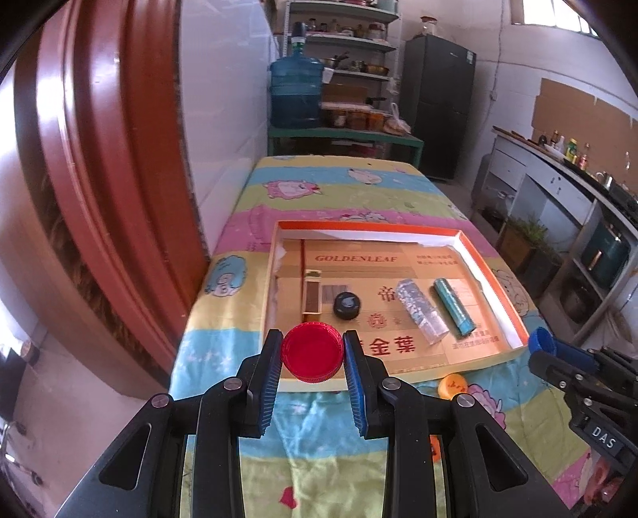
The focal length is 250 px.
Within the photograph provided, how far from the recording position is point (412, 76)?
154.8 cm

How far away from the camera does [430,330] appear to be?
9.25 inches

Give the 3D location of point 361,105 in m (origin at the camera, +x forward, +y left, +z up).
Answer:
(1.056, -0.243, 0.877)

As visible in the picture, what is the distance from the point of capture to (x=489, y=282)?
0.933ft

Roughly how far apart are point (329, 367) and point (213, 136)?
1.178ft

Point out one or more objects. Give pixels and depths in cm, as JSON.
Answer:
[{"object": "ridged red cap", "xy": [312, 354], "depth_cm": 11.7}, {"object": "shallow cardboard tray", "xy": [435, 272], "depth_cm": 32.0}, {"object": "slim box", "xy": [310, 295], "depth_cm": 25.4}]

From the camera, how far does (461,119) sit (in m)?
1.71

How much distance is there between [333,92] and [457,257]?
1.16 m

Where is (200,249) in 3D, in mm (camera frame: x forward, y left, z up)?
(296, 149, 31)

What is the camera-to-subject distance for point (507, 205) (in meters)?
1.21

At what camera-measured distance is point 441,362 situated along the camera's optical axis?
22.2 centimetres

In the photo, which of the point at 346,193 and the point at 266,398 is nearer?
the point at 266,398

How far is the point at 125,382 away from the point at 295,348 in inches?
27.05

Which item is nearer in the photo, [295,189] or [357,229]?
[357,229]

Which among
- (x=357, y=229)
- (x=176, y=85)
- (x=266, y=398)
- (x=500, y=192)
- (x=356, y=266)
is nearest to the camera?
(x=266, y=398)

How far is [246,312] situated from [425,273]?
0.24 meters

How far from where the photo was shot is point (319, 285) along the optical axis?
0.868ft

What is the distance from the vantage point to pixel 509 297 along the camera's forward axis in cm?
29.6
